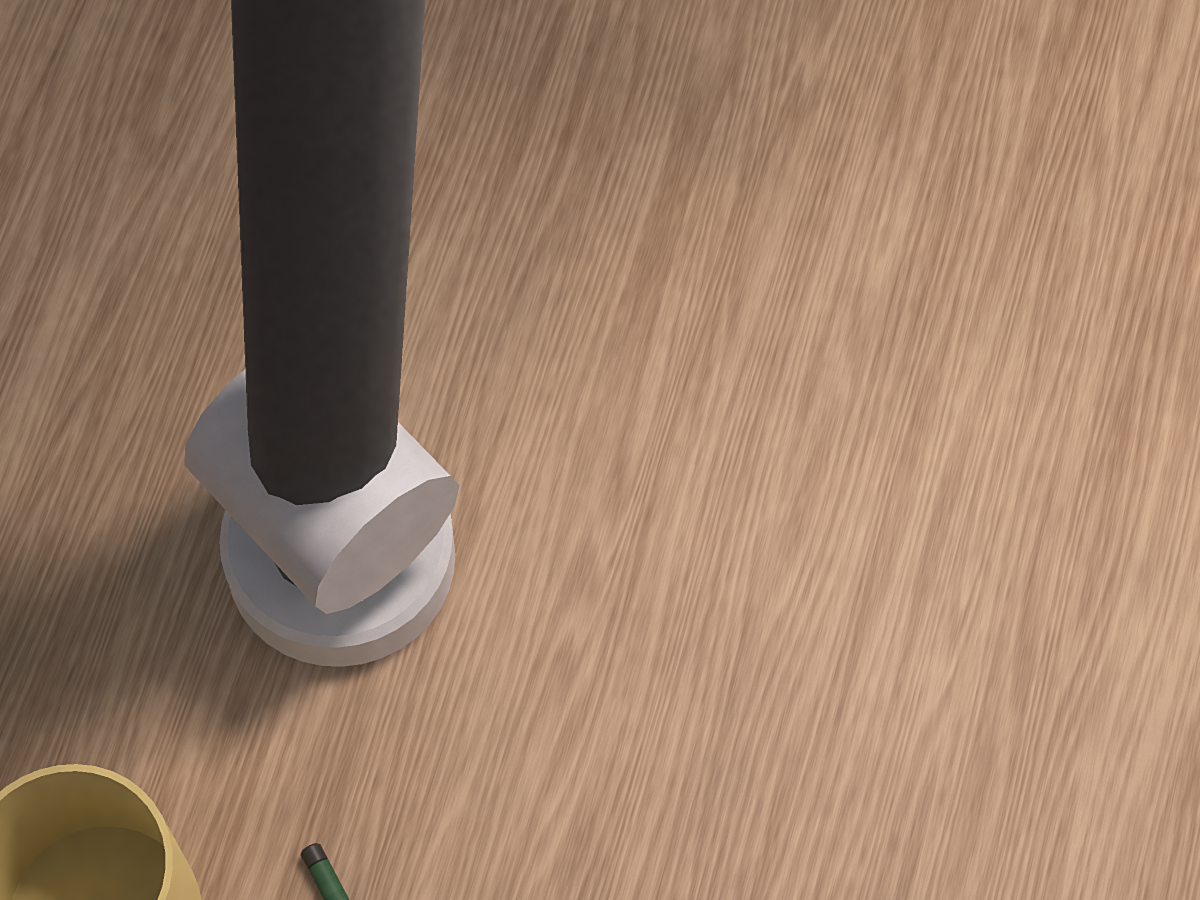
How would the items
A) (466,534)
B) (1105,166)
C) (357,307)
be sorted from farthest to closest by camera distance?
(1105,166) > (466,534) > (357,307)

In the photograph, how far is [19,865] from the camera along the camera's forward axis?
1.166 meters

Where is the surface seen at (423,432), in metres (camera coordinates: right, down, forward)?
(-0.084, -0.008, 1.267)

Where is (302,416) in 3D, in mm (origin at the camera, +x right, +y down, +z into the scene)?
(-116, -13, 1036)

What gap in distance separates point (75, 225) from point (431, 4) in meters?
0.215

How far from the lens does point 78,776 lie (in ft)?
3.650

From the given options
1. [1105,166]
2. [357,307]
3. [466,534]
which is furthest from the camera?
[1105,166]

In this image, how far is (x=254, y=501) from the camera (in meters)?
1.116

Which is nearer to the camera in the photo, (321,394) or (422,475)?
(321,394)

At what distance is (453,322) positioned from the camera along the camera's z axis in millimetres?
1290

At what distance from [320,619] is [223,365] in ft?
0.514

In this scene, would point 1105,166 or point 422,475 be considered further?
point 1105,166

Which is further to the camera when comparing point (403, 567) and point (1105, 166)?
point (1105, 166)

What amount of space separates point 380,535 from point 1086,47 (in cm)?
48.0

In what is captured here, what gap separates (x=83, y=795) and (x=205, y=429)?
0.167 meters

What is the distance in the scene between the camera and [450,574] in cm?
122.3

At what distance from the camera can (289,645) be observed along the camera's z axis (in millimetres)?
1201

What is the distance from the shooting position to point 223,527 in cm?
121.2

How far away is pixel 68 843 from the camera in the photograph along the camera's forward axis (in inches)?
46.56

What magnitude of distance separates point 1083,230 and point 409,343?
0.337 meters

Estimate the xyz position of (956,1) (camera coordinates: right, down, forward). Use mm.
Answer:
(183, -231, 1364)

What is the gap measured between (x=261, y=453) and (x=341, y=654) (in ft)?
0.485

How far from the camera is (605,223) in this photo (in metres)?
1.312
